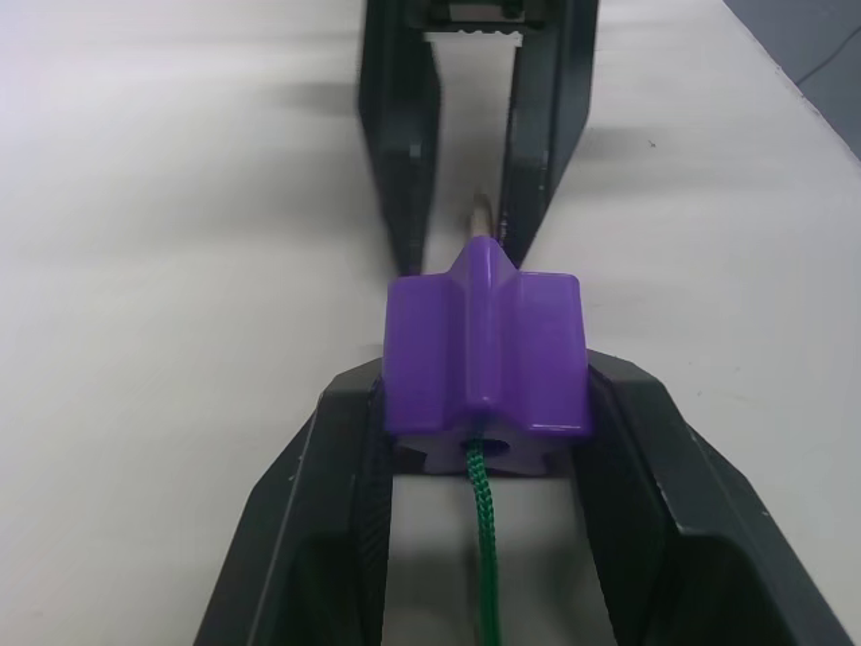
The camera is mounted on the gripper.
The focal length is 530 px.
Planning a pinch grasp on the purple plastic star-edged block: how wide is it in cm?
Roughly 3.1 cm
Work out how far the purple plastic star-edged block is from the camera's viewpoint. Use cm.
Roughly 7.7 cm
